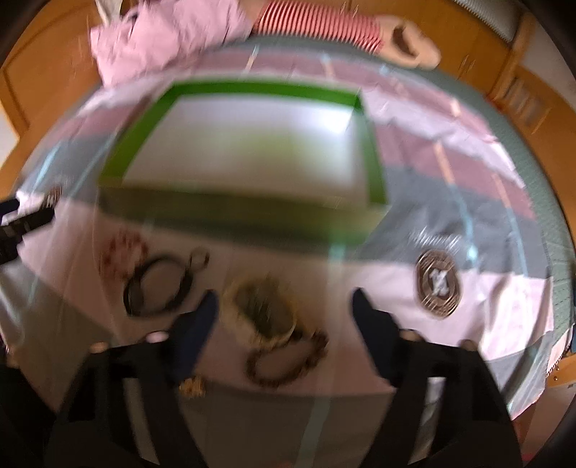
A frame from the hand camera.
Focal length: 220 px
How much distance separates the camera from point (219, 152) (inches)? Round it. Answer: 11 inches
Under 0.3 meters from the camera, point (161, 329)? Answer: Yes
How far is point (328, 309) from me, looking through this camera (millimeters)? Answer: 194 millimeters
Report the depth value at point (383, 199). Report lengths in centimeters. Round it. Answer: 17 centimeters
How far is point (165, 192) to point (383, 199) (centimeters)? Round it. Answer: 18 centimeters
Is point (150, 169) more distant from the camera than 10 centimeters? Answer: Yes
